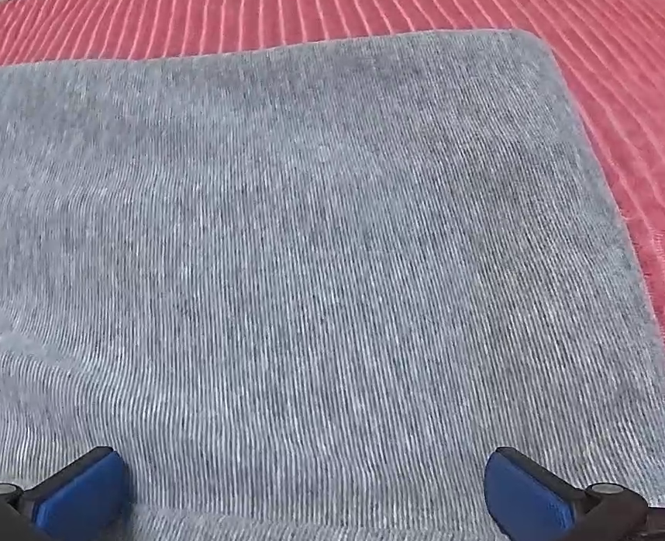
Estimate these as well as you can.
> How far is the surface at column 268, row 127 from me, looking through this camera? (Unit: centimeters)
Approximately 22.3 cm.
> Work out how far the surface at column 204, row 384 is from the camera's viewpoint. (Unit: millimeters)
Approximately 164 mm.
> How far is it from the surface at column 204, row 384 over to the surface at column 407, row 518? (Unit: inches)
Approximately 2.7 in.
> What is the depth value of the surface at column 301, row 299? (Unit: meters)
Approximately 0.179 m.
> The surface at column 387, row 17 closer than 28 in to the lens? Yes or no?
Yes.
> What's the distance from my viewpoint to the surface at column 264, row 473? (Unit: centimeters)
Approximately 14.6 cm.
